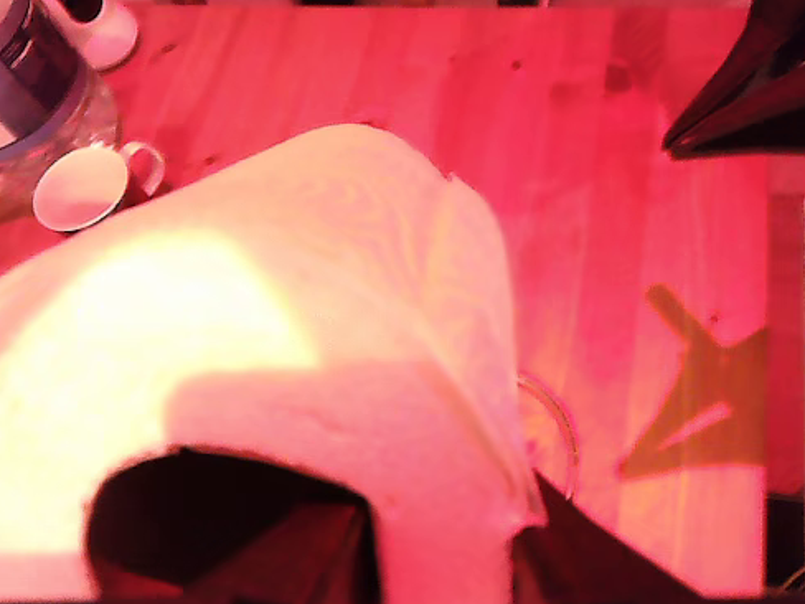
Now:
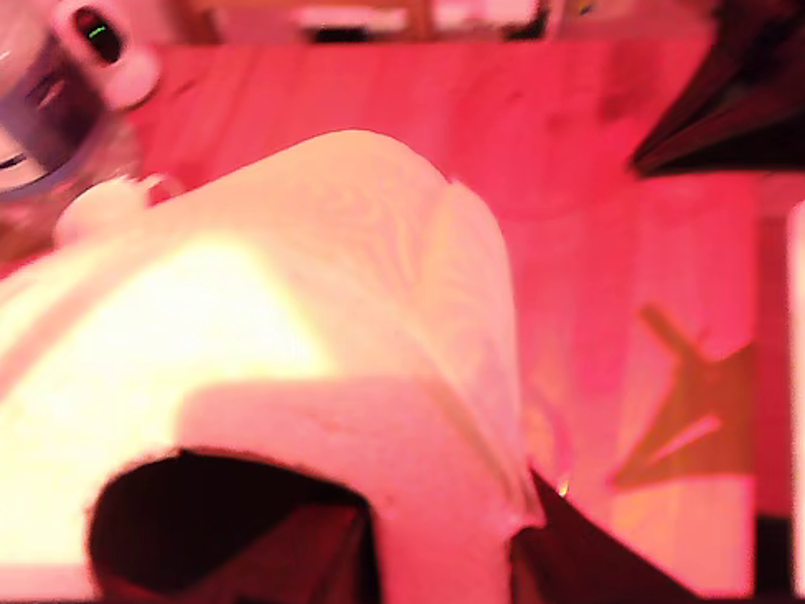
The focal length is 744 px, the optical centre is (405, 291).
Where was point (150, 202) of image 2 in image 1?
[133, 171]
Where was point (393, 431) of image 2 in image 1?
moved
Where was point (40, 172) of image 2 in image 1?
[13, 136]
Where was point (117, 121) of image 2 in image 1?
[95, 83]
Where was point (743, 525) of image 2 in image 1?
[753, 516]
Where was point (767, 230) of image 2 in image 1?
[782, 209]
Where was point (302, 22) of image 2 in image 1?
out of view
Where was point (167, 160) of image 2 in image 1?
[149, 126]
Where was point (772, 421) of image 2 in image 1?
[786, 409]
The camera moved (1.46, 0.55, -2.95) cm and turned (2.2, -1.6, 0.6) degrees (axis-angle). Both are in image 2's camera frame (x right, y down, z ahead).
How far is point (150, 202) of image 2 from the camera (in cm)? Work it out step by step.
In image 1: (133, 171)
Lens distortion: small
With the camera's turn undone = (133, 171) rotated by (-2.2, 1.6, -0.6) degrees = (157, 204)
Shift in x = 157 − 150 = 7 px, too small to triangulate
Estimated depth ≈ 68.6 cm
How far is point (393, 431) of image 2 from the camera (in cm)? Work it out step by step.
In image 1: it moved, so can't triangulate
Estimated depth ≈ 9.6 cm
